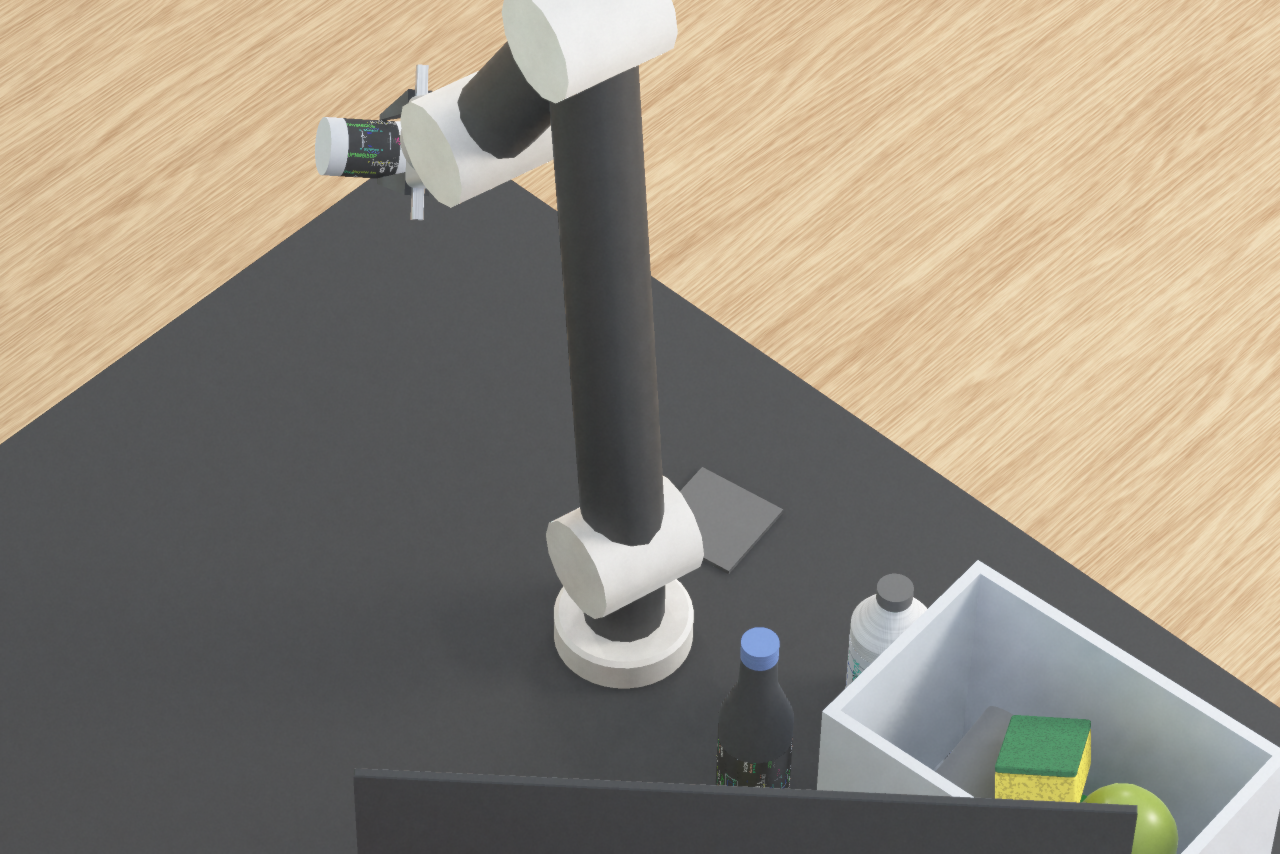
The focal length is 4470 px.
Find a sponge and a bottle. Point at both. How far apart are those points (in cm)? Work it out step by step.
Sponge: pixel (1044, 759), depth ≈ 343.8 cm
Bottle: pixel (358, 148), depth ≈ 374.9 cm
Difference across the image ≈ 73.3 cm
Depth difference = 374.9 - 343.8 = 31.1 cm
Distance = sqrt(difference across the image^2 + depth difference^2) = sqrt(73.3^2 + 31.1^2) = 79.6 cm
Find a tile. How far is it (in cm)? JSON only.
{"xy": [727, 518], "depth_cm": 386.7}
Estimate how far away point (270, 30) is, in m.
5.19
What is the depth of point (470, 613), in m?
3.80
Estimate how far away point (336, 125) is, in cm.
374.9
